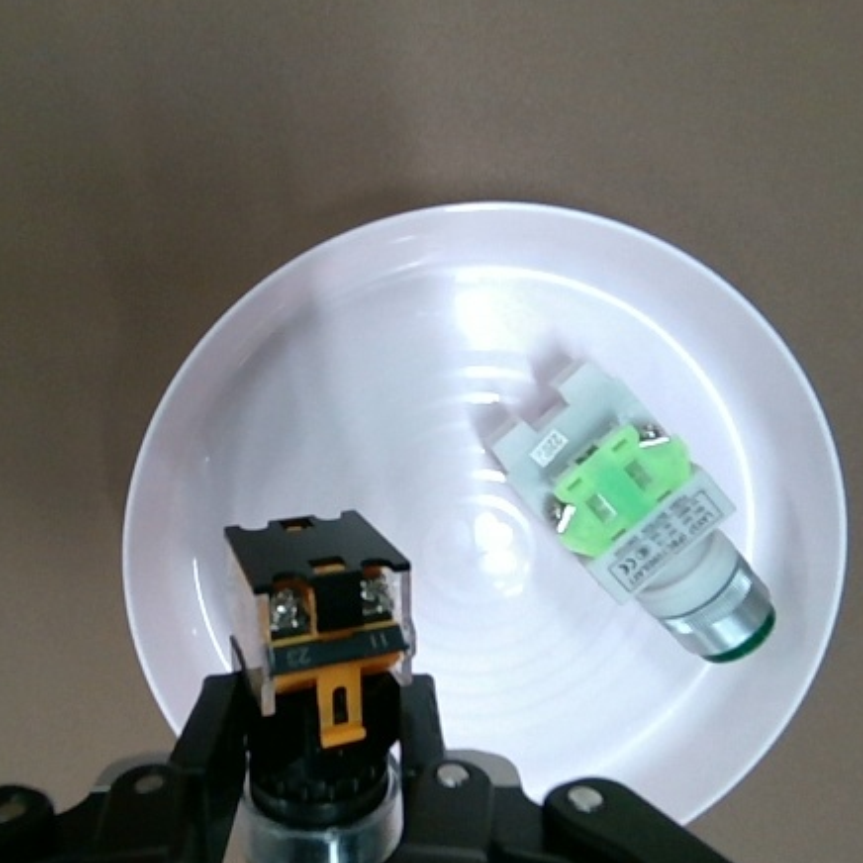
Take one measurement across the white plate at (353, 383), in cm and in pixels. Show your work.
True size ≈ 17.7 cm
Edges: (150, 427), (844, 559)
Size in pixels = √((844 − 150)² + (559 − 427)²) = 706 px
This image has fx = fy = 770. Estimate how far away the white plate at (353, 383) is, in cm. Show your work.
Depth = focal length × true size ÷ size in pixels = 770 × 17.7 ÷ 706 = 19.3 cm
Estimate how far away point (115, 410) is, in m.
0.203
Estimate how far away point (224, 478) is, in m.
0.201
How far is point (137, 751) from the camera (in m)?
0.222
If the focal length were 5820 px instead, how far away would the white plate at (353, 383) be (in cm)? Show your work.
Depth = focal length × true size ÷ size in pixels = 5820 × 17.7 ÷ 706 = 145.9 cm
